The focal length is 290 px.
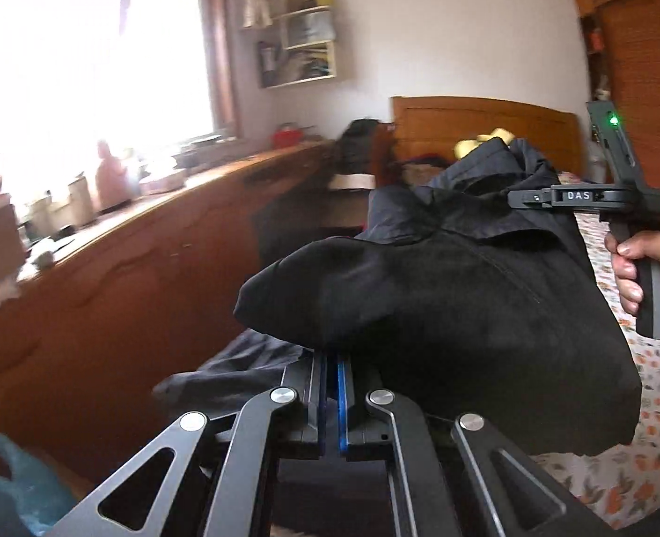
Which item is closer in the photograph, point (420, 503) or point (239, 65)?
point (420, 503)

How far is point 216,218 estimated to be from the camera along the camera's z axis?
881mm

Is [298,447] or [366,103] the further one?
[366,103]

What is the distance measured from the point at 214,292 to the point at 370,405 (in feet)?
2.90

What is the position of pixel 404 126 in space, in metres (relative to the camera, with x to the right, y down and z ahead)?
(0.515, -0.981, 1.775)

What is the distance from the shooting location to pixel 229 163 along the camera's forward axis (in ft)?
4.19

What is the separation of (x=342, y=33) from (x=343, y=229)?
5.303ft

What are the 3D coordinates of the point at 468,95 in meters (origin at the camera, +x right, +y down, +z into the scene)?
(0.976, -1.221, 1.597)

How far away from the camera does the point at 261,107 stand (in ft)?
5.82

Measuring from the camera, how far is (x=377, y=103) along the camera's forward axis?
5.997 feet

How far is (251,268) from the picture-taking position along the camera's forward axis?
3.525 ft

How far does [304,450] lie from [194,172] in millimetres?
1357

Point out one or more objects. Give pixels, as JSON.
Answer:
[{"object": "black garment", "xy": [451, 308]}]

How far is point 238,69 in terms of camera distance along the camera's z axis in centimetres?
147.1

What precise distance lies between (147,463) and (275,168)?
4.354ft

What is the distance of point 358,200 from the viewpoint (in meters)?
1.41

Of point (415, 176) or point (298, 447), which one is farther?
point (415, 176)

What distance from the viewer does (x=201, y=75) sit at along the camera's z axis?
1.31m
